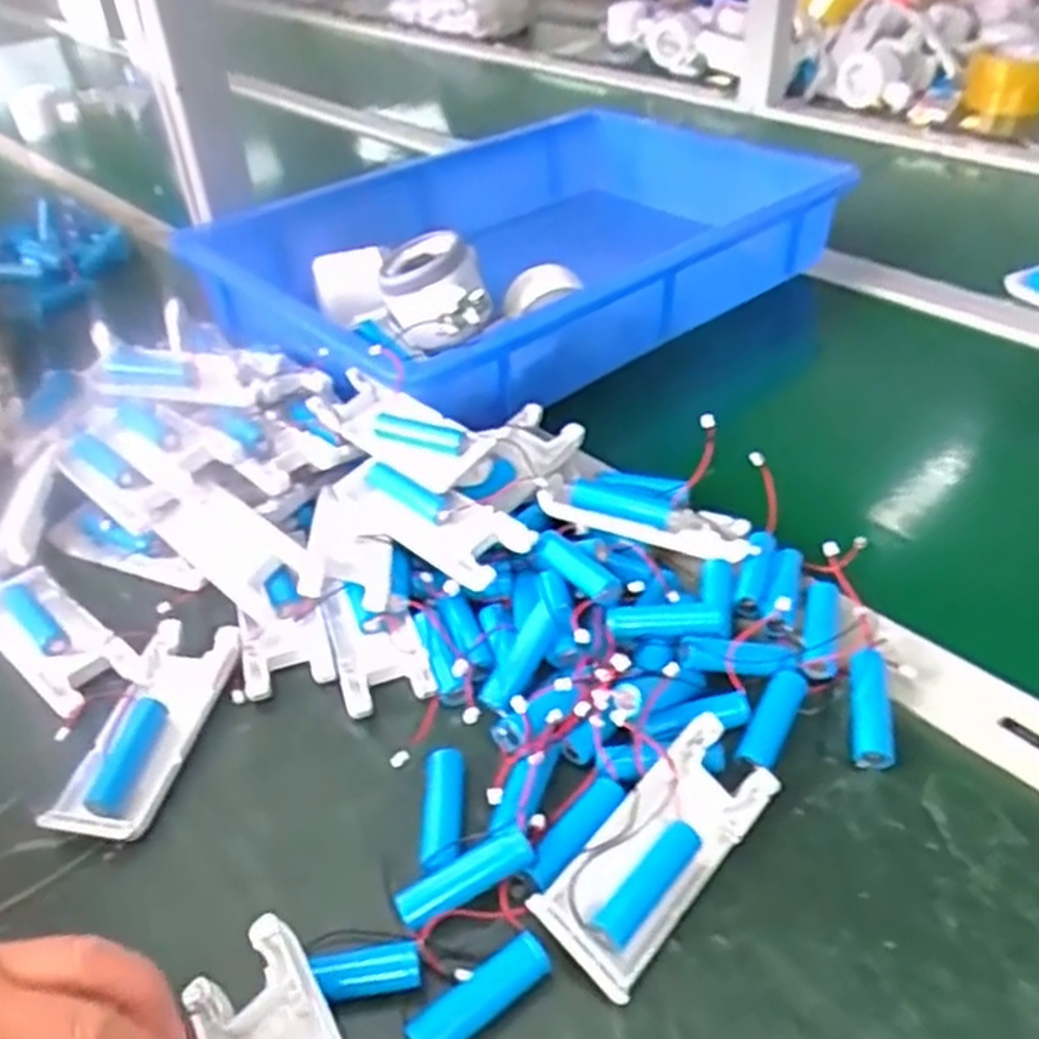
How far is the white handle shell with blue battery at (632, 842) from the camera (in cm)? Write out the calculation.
Edge pixels: (768, 770), (583, 973)
Physical span ~ 10.0 cm
Span in the image = sqrt((768 - 583)**2 + (973 - 770)**2) = 275 px
Focal length ~ 890 px
Distance = focal length * physical span / span in the image = 890 * 10.0 / 275 = 32.4 cm
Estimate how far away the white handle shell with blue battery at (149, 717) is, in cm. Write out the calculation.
Edge pixels: (225, 625), (89, 836)
Physical span ~ 10.8 cm
Span in the image = sqrt((225 - 89)**2 + (836 - 625)**2) = 251 px
Distance = focal length * physical span / span in the image = 890 * 10.8 / 251 = 38.3 cm
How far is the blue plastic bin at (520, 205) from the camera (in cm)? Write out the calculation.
Edge pixels: (246, 344), (850, 166)
Physical span ~ 46.2 cm
Span in the image = sqrt((850 - 246)**2 + (344 - 166)**2) = 630 px
Distance = focal length * physical span / span in the image = 890 * 46.2 / 630 = 65.3 cm
